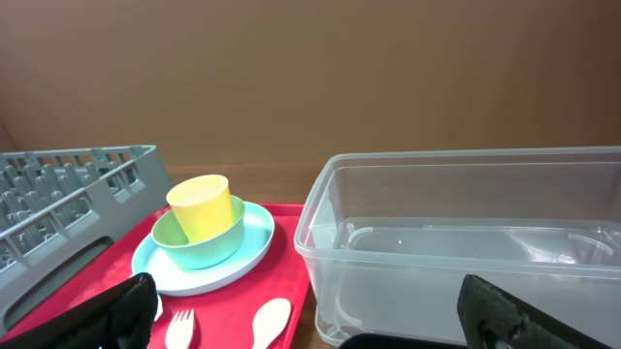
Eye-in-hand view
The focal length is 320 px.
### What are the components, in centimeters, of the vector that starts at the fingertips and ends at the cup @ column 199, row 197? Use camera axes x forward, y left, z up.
28.3, 13.0, 0.6

